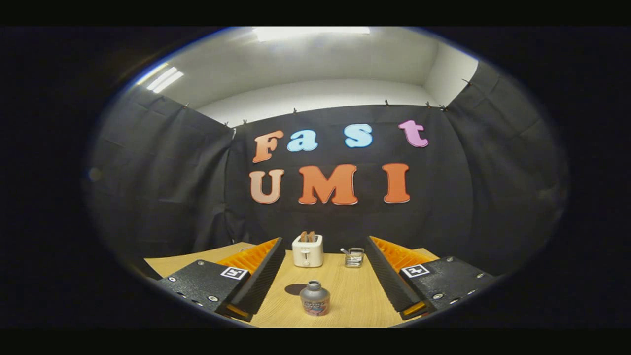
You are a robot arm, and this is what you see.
Estimate the camera's range to the dark round coaster seen at <296, 289>. Tell me briefly.

Roughly 48.9 cm.

How far is the spot at <234, 244> from me, looking through this camera? Answer in a sentence.

The camera is 98.0 cm from the spot at <234, 244>.

Can you tell if the small grey bottle seen at <315, 298> is more than 20 cm away from the camera?

yep

Identify the one closer to the camera: the white toaster seen at <307, 250> or the wooden table seen at <345, 291>. Tell me briefly.

The wooden table, by the look of it.

Please report the distance between the lens and the spot at <255, 188>. Answer in a sentence.

I'd estimate 109.9 cm.

Is the spot at <194, 233> at less than 200 cm from the camera?

yep

